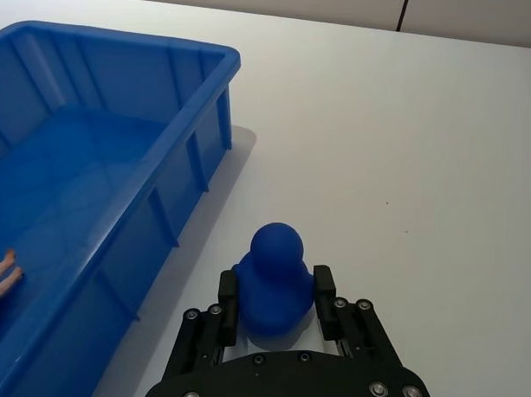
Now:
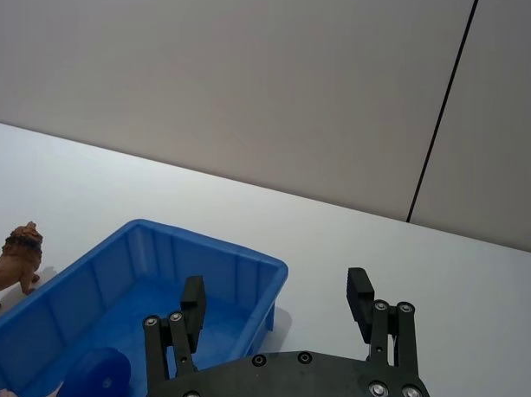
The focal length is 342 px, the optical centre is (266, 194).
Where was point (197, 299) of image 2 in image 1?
on the gripper
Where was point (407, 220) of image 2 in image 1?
[397, 29]
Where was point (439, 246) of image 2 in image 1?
[436, 53]
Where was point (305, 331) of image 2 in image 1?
[273, 147]
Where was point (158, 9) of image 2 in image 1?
out of view
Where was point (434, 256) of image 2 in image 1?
[429, 62]
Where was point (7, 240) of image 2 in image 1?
out of view
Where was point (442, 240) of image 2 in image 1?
[439, 46]
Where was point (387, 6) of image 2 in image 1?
out of view
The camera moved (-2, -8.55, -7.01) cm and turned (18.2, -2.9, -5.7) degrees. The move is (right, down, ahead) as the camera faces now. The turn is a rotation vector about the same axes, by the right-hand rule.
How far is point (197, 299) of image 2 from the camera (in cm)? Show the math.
In image 1: it moves with the camera, so can't triangulate
Depth ≈ 15.1 cm
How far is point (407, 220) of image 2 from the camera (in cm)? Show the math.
In image 1: (397, 29)
Lens distortion: small
Corrected for the turn = (397, 29) rotated by (-18.2, 2.9, 5.7) degrees = (414, 160)
Shift in y = 160 − 220 = -60 px
Pixels from centre = 160 − 194 = -34 px
Depth = (focal length × move down − pixels from centre × move ahead) ÷ shift = (342 × (-8.55) − (-34) × (-7.01)) ÷ (-60) = (-2924.1 − 238.34) ÷ (-60) = -3162.44 ÷ (-60) = 52.7 cm
